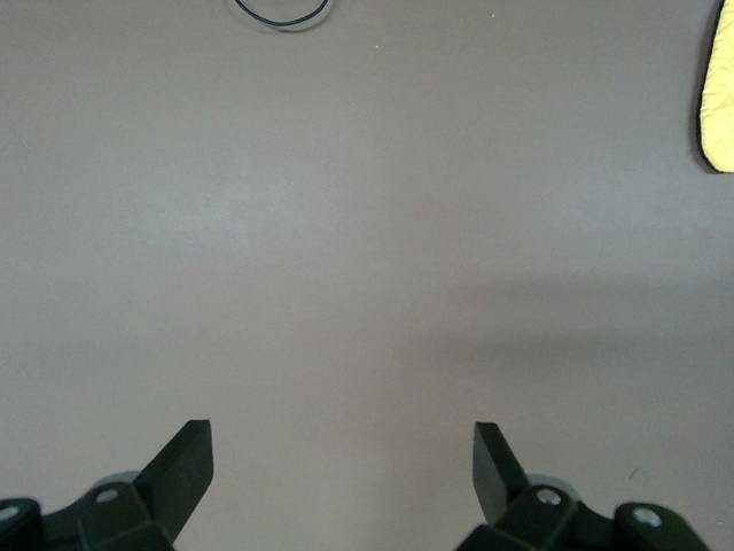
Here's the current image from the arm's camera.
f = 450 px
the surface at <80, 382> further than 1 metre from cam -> No.
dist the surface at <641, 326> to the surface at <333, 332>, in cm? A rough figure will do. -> Approx. 42 centimetres.
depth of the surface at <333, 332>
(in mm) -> Approx. 618 millimetres.
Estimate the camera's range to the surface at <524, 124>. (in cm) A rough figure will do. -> Approx. 58 centimetres.
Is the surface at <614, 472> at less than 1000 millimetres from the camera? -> Yes.
